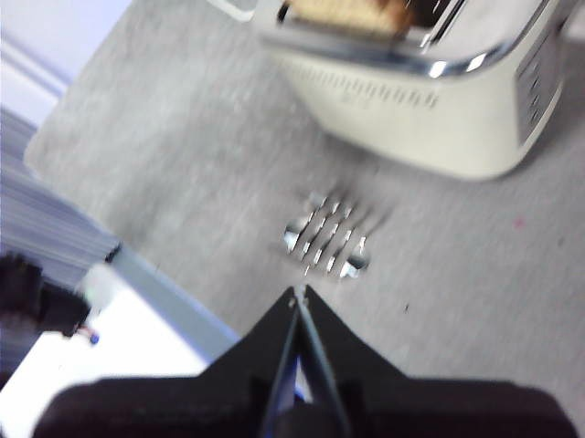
Input: Looking at this photo, what's the depth of the rack at (327, 234) (metres)? Roughly is fine.
Output: 0.47 m.
Input: Check if the point at (292, 385) is closer to camera than the point at (154, 206). Return a boolean.
Output: True
Input: Can you tell if the point at (335, 216) is more than 1 m away from the camera? Return a boolean.
Output: False
